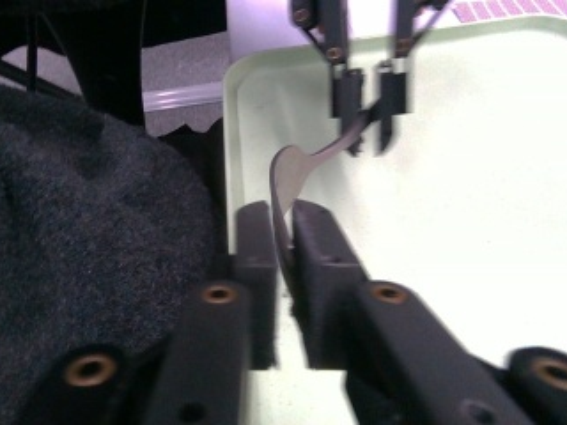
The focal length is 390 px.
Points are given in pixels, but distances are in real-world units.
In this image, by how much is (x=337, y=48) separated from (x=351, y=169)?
0.077m

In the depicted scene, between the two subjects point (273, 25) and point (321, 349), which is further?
point (273, 25)

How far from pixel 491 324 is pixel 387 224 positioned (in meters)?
0.070

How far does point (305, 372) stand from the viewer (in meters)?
0.180

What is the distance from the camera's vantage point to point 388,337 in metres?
0.063

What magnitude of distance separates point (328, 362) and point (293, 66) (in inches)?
10.67

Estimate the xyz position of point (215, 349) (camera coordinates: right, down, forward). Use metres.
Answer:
(-0.011, 0.021, 0.059)

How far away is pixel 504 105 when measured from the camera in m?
0.274

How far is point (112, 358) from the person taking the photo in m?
0.058

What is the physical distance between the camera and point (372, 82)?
29.4 cm

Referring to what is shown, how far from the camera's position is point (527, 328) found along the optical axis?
0.190 meters

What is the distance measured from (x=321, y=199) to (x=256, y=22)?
0.210 m

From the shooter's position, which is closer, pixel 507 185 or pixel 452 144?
pixel 507 185

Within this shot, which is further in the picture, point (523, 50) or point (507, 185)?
point (523, 50)

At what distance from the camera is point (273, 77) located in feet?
1.000

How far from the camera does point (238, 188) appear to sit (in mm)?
239

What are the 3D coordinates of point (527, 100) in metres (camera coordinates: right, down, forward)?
(0.163, -0.076, 0.276)
